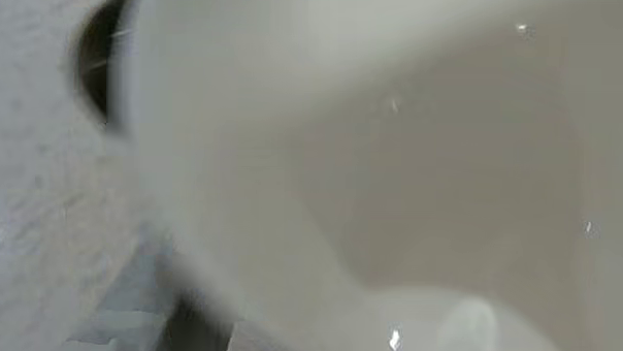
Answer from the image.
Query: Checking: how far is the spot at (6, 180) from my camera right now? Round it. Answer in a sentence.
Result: The estimated depth of the spot at (6, 180) from the camera is 22 cm.
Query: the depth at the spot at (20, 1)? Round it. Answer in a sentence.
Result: In this image, the depth of the spot at (20, 1) is roughly 26 cm.
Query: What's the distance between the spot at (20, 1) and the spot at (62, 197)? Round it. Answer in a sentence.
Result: The distance separating the spot at (20, 1) and the spot at (62, 197) is roughly 8 cm.
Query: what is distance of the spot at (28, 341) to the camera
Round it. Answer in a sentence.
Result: From the viewpoint of this photo, the spot at (28, 341) is 20 cm away.
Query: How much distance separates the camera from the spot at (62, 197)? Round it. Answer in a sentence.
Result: Measured from the camera, the spot at (62, 197) is 22 cm away.
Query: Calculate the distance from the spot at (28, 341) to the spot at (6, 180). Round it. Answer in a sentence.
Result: The Euclidean distance from the spot at (28, 341) to the spot at (6, 180) measures 5 cm.
